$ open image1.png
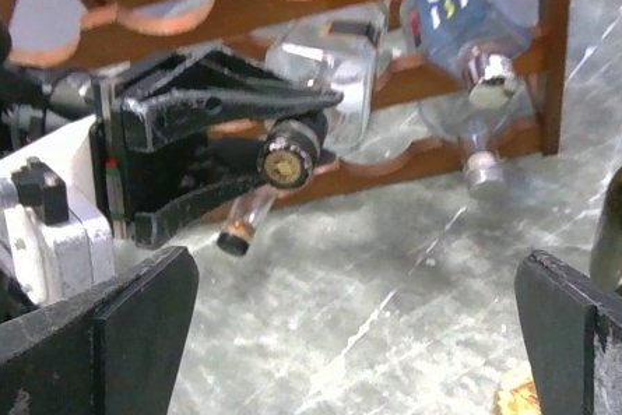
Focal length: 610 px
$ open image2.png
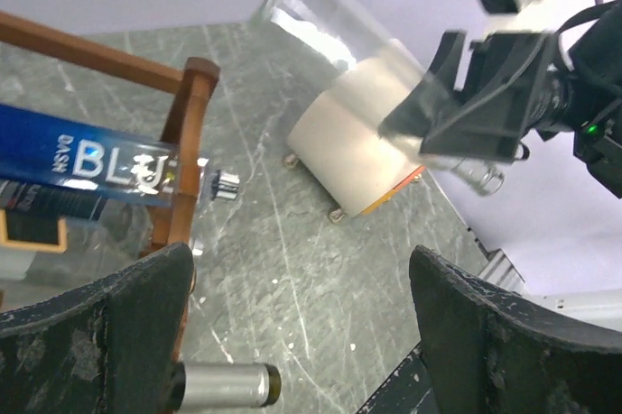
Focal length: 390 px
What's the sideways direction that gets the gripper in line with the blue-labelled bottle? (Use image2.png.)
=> left
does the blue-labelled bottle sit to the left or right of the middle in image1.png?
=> right
